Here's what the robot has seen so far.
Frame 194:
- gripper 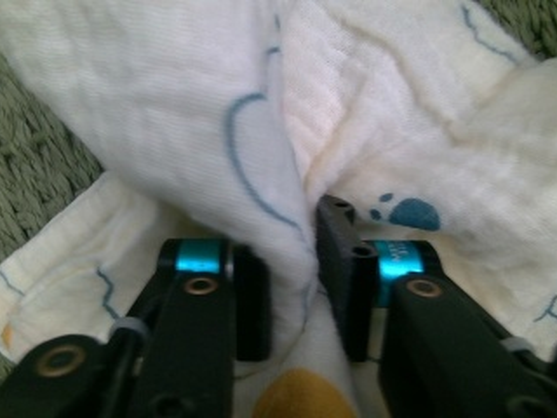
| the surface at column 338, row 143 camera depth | 90 mm |
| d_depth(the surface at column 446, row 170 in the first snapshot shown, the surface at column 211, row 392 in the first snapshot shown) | 41 mm |
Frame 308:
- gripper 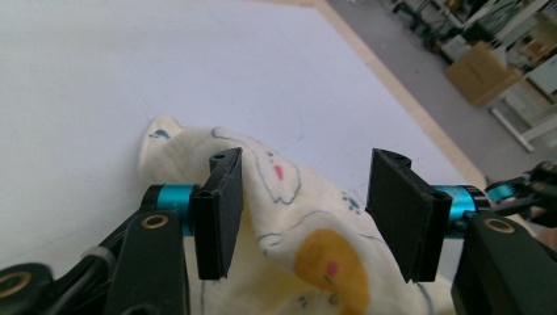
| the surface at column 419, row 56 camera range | 2492 mm |
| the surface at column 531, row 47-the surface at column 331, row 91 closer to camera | the surface at column 331, row 91 |
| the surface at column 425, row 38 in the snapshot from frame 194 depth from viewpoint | 86 mm |
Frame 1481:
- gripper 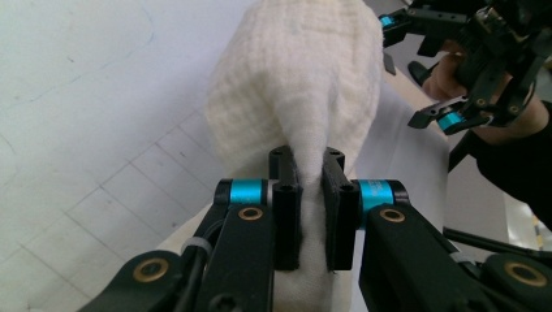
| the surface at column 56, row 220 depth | 131 mm |
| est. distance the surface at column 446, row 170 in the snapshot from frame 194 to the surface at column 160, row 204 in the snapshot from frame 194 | 67 mm |
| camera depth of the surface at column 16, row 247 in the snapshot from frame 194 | 105 mm |
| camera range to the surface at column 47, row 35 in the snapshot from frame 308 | 196 mm |
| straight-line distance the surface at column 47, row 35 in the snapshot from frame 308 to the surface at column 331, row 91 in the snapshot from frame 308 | 260 mm |
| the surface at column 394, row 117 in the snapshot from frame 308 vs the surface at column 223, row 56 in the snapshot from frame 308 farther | the surface at column 394, row 117 in the snapshot from frame 308 |
